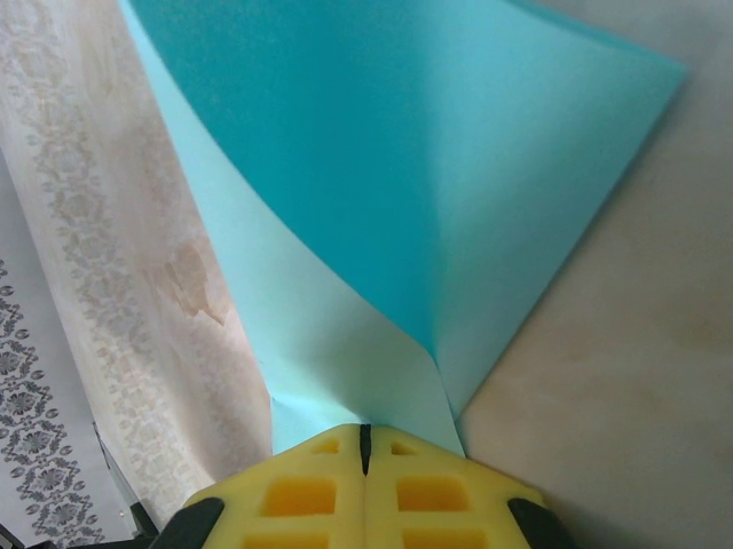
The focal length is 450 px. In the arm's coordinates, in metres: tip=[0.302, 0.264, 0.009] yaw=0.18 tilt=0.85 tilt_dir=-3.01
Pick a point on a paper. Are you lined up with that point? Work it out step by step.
Paper: at (424, 172)
Where the gripper would land, going straight down: (378, 443)
Offset right in the picture ≈ 0.010 m
Offset up in the picture ≈ 0.058 m
Picture right, in the arm's axes = (cos(yaw), sin(yaw)) = (cos(0.18), sin(0.18)) = (0.984, 0.179)
Picture up, in the arm's axes = (-sin(yaw), cos(yaw)) = (-0.179, 0.984)
Move = offset right * picture right + offset up * picture up = 0.010 * (0.984, 0.179) + 0.058 * (-0.179, 0.984) = (-0.001, 0.059) m
Target = tip + move = (0.302, 0.264) + (-0.001, 0.059) = (0.301, 0.323) m
Length of the move = sqrt((-0.001)^2 + 0.059^2) = 0.059 m
Lined up (within 0.02 m)? 0.059 >= 0.02, so no
